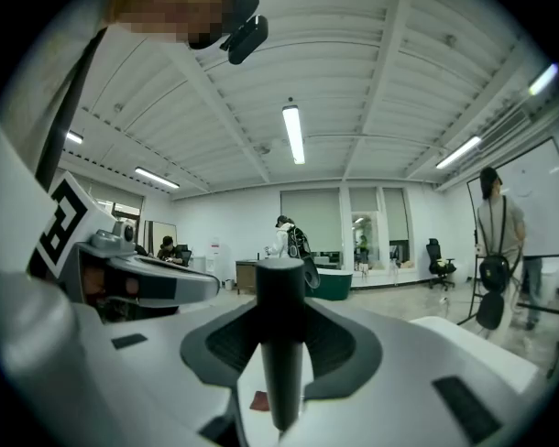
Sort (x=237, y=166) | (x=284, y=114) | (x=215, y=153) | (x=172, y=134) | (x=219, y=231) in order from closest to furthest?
(x=284, y=114)
(x=172, y=134)
(x=215, y=153)
(x=237, y=166)
(x=219, y=231)

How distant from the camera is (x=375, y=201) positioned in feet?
9.877

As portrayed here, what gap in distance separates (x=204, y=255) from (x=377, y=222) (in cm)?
465.6

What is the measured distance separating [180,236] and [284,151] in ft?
13.088

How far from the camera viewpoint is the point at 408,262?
2.522 meters

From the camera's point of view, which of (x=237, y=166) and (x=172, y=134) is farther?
(x=237, y=166)

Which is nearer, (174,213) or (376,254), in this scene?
(376,254)

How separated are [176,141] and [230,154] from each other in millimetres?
1024

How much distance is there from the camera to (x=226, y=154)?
8.150 feet

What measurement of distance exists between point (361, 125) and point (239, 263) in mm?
3310

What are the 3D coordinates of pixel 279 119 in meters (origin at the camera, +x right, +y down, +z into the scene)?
(-0.017, -1.506, 1.746)

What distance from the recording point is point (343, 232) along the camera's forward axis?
3.023 meters

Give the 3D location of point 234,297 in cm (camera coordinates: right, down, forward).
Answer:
(-95.4, 152.5, 259.1)

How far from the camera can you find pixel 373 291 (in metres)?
2.415

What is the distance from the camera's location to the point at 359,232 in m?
3.009

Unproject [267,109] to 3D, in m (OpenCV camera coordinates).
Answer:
(-0.177, -1.536, 1.571)

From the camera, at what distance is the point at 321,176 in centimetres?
311.6

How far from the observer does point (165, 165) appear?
2.362 metres

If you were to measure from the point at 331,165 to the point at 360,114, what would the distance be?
4.549 feet

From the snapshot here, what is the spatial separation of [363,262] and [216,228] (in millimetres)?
3891

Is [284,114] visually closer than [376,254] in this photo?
Yes

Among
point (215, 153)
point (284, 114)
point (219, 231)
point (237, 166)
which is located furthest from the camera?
point (219, 231)

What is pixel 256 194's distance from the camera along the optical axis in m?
3.603
